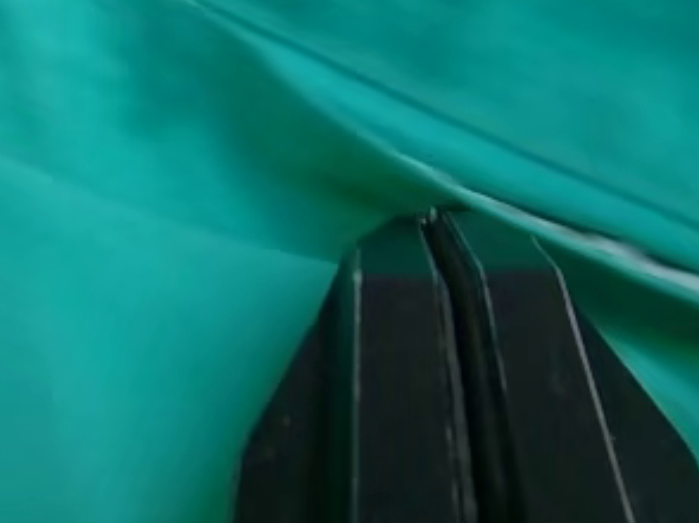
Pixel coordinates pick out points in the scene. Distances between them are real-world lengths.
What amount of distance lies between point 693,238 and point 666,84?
1.8 cm

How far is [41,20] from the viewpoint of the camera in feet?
0.36

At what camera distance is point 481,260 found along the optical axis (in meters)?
0.07

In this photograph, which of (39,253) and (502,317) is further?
(39,253)

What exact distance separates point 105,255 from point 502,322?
47mm

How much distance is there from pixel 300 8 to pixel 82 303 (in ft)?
0.14

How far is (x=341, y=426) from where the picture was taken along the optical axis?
0.06 metres

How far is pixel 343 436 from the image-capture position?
0.204 feet

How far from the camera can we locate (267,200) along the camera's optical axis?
0.10m

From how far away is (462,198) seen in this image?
0.09 meters

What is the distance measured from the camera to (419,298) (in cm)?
7.1

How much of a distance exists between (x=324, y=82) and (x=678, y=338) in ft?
0.15

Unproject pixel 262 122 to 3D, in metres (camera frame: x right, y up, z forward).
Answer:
(-0.009, 0.015, 0.101)

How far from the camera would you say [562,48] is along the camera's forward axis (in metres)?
0.10

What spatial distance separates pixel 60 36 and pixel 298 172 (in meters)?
0.04

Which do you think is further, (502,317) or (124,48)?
(124,48)

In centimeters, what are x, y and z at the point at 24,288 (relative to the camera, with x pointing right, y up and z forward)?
(-3.2, -0.3, 9.4)

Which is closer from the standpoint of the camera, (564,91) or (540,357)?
(540,357)

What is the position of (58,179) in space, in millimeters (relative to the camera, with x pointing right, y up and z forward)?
(-32, 9, 102)

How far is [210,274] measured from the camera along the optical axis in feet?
0.32
